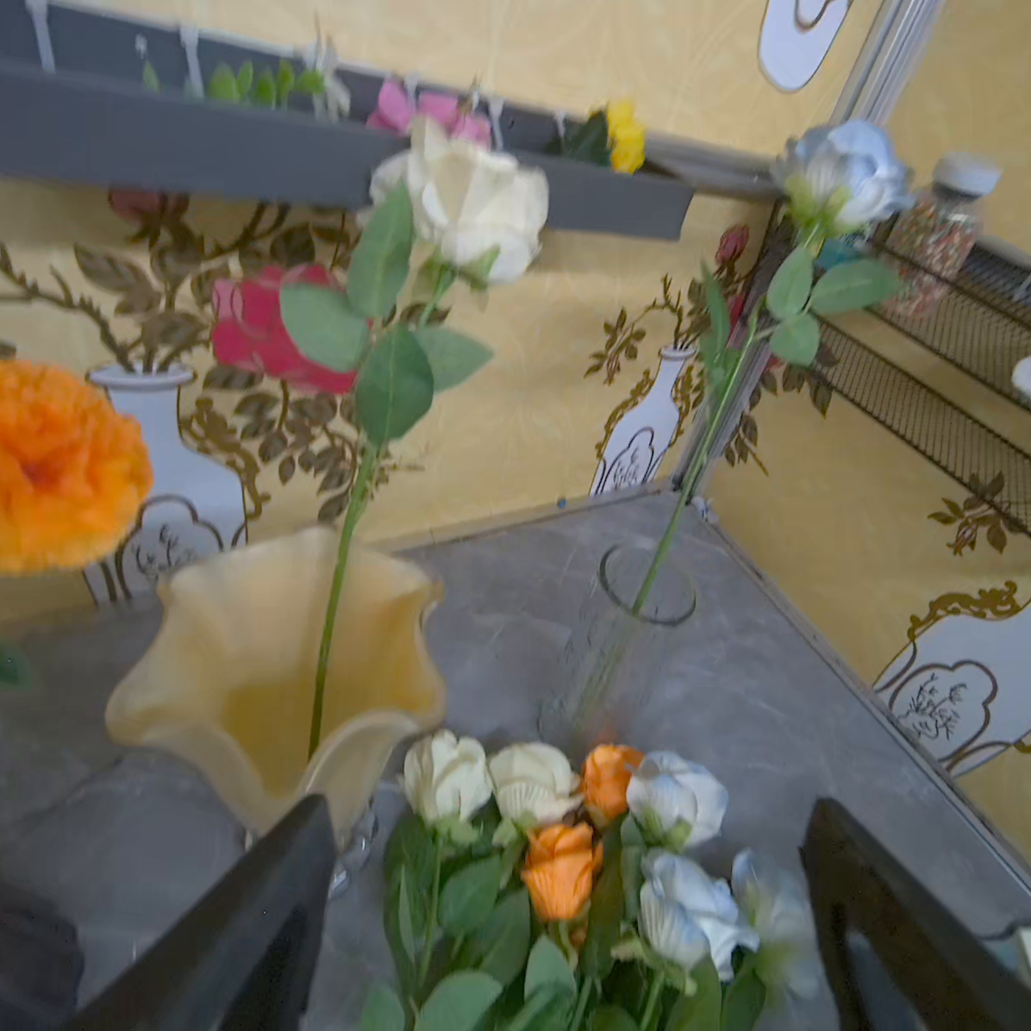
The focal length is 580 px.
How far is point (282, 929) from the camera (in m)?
0.084
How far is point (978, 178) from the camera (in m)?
0.456
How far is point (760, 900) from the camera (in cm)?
41.3
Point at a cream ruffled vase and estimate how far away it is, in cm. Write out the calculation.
Position in the image: (213, 698)
Opposite edges: (164, 583), (399, 743)
Size in pixels = sqrt((399 - 164)^2 + (743 - 583)^2) = 284 px
Actual size ≈ 13.4 cm
Distance from the camera = focal length * actual size / size in pixels = 580 * 13.4 / 284 = 27.4 cm
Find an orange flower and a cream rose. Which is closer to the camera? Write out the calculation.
Orange flower: at (564, 864), depth ≈ 39.6 cm
Cream rose: at (478, 199), depth ≈ 26.2 cm
Depths: 26.2 < 39.6
Closer to the camera: cream rose
